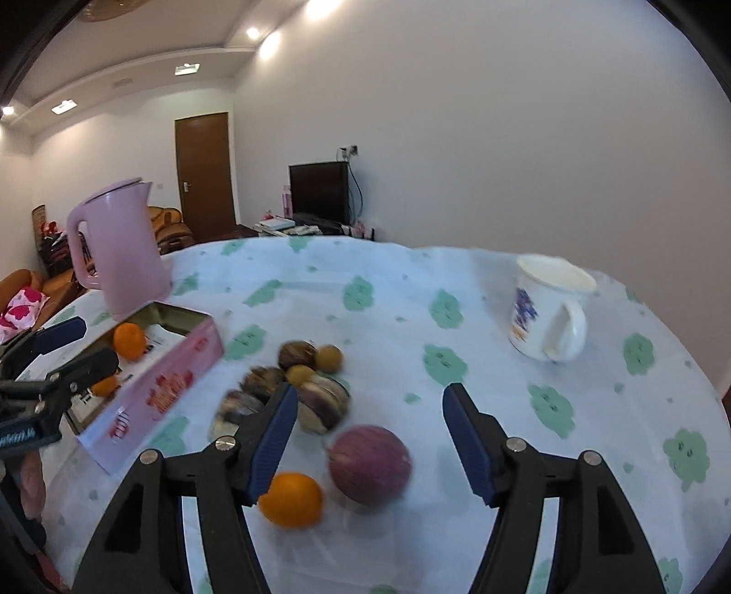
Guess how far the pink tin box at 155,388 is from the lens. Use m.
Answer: Approximately 0.190 m.
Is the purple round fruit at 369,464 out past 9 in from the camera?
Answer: no
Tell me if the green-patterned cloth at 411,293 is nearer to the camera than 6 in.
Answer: no
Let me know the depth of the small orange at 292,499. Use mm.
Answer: 127 mm from the camera.
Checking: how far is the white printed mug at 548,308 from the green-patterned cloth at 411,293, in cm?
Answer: My estimate is 18.7 cm.
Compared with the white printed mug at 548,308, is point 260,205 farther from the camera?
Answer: yes
